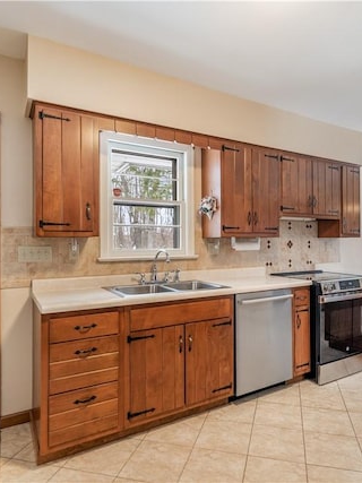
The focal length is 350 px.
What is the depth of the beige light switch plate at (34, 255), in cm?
257.6
